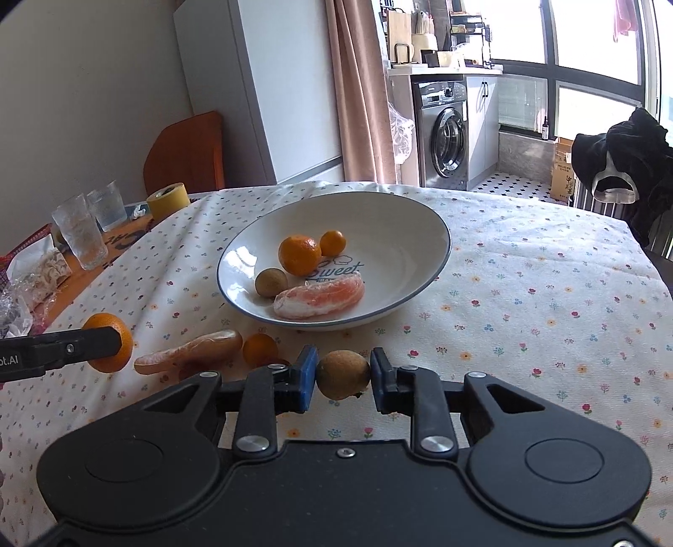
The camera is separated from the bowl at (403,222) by 311 millimetres.
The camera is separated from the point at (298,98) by 945 millimetres.
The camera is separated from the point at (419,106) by 1388 millimetres.
